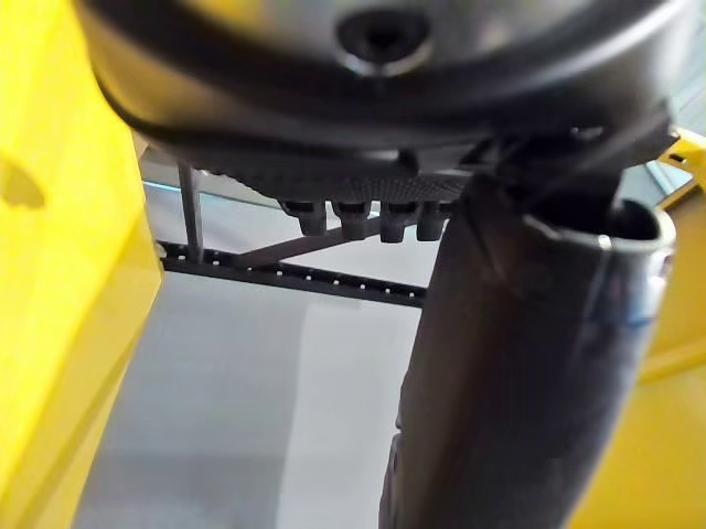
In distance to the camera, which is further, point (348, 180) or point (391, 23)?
point (348, 180)

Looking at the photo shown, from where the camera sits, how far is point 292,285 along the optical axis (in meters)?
0.65

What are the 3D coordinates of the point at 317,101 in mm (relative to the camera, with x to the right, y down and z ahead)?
(-7, -24, 43)

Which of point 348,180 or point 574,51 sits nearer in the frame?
point 574,51

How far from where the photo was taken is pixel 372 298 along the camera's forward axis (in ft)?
2.25

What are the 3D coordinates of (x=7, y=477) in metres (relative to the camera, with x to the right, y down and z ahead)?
(-0.263, 0.141, 0.231)

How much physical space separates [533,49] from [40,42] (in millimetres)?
272

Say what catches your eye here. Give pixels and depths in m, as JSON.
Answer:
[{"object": "dark perforated beam", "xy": [288, 277], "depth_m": 0.642}]

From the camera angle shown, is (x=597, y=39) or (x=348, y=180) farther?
(x=348, y=180)

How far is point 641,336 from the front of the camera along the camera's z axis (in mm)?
40

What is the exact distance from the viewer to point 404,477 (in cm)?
7.5

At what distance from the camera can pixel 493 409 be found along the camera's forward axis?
5.1cm

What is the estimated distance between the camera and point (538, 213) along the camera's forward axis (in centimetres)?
4.7

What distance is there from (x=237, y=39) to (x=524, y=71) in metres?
0.03

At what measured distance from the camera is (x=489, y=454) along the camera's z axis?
55mm

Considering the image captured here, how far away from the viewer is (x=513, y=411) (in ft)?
0.16

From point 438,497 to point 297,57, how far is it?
77 mm
